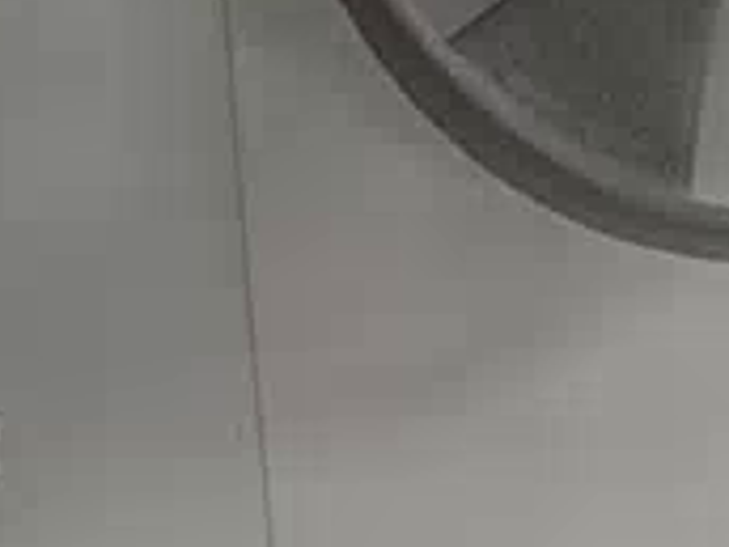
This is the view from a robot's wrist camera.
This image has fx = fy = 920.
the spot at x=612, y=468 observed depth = 0.37 m
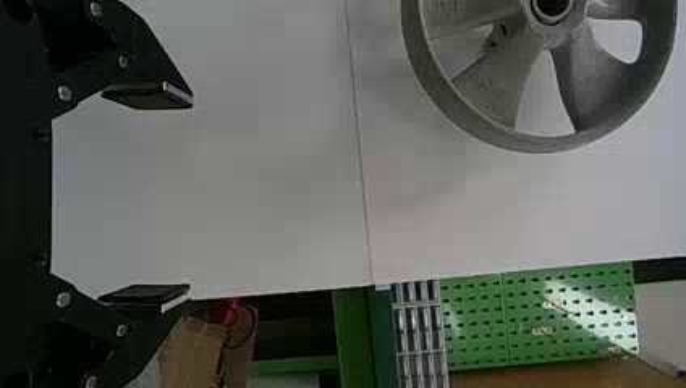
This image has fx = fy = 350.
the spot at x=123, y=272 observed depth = 0.47 m
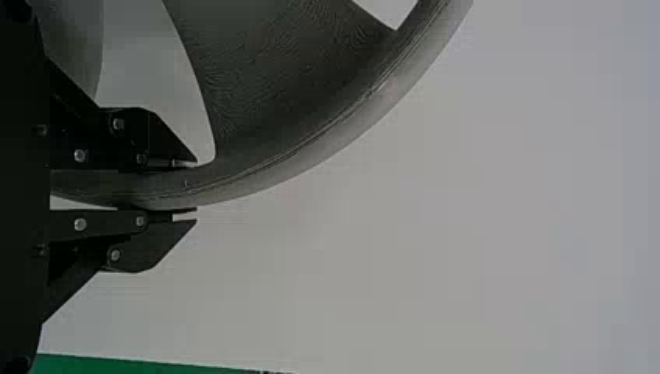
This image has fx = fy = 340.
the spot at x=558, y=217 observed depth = 0.24 m
